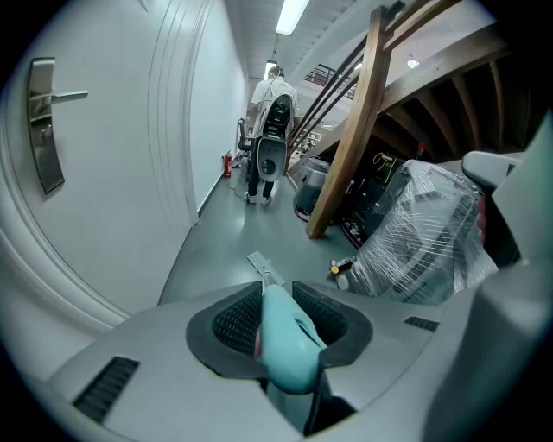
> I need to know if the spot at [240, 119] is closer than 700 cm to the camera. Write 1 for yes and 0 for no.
1
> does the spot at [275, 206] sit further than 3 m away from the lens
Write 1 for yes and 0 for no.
0
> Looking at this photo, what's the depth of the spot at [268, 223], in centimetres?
166.7 cm
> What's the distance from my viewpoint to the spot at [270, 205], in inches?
80.0 in
